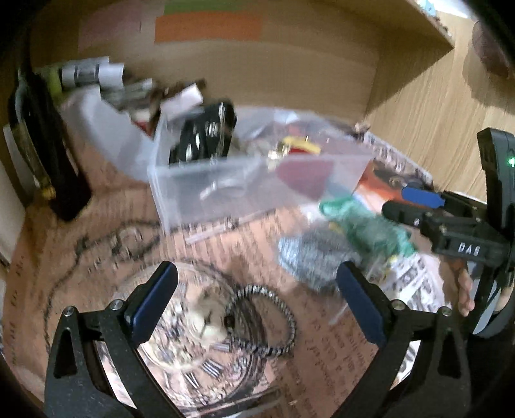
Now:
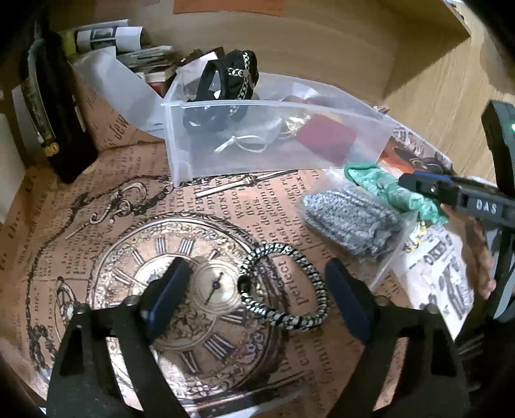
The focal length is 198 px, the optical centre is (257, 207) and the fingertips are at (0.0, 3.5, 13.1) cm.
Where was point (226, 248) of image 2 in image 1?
[213, 290]
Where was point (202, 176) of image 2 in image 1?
[190, 222]
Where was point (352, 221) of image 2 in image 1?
[319, 265]
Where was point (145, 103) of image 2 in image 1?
[133, 146]
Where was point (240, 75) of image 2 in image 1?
[216, 134]
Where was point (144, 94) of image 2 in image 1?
[131, 137]
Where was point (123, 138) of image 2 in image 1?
[115, 180]
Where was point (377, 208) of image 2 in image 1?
[342, 252]
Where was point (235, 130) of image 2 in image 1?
[217, 176]
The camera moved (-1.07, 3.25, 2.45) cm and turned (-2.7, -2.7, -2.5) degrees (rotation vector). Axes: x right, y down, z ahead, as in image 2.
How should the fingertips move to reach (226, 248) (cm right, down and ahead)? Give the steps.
In image 1: (213, 290)
Lens distortion: too large to triangulate
Estimated depth ~ 13.3 cm
Right of the camera = (x - centre x) * depth / focal length = (226 - 257) * 13.3 / 198 = -2.1 cm
Down from the camera = (y - centre y) * depth / focal length = (248 - 207) * 13.3 / 198 = 2.8 cm
Offset = (right, down, depth) - fingertips = (-2.1, 2.8, 13.3) - (0.0, 3.5, 13.1) = (-2.1, -0.7, 0.2) cm
Between the fingers? maybe
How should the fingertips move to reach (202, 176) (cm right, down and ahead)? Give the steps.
In image 1: (190, 222)
Lens distortion: small
Corrected for the turn = (190, 222) rotated by (2.7, 2.7, 2.5) degrees = (200, 210)
Disparity in y = 210 - 176 = 34 px
Pixels from centre = 210 - 207 = 3 px
Depth = (focal length * move down - pixels from centre * move ahead) / disparity = (198 * 3.25 - 3 * 2.45) / 34 = (643.5 - 7.35) / 34 = 636.15 / 34 = 18.7 cm
Right of the camera ~ -5.4 cm
Down from the camera ~ -3.1 cm
Offset = (right, down, depth) - fingertips = (-5.4, -3.1, 18.7) - (0.0, 3.5, 13.1) = (-5.4, -6.6, 5.6) cm
Between the fingers? no
